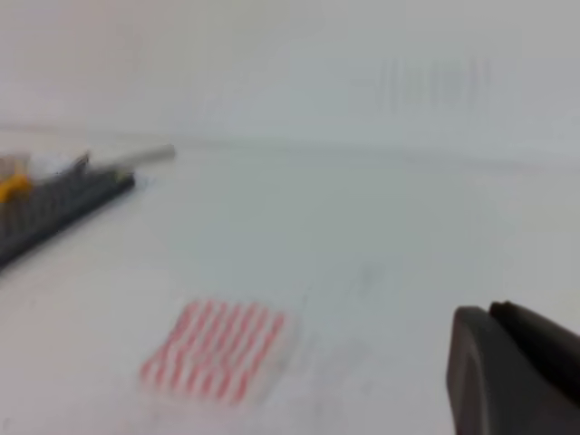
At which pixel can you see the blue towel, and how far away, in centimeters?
Blue towel not visible
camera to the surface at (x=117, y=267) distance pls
About 59.1 cm
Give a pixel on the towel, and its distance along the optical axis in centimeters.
(x=215, y=351), 46.3 cm
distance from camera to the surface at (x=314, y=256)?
About 58.3 cm
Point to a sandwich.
Sandwich not visible
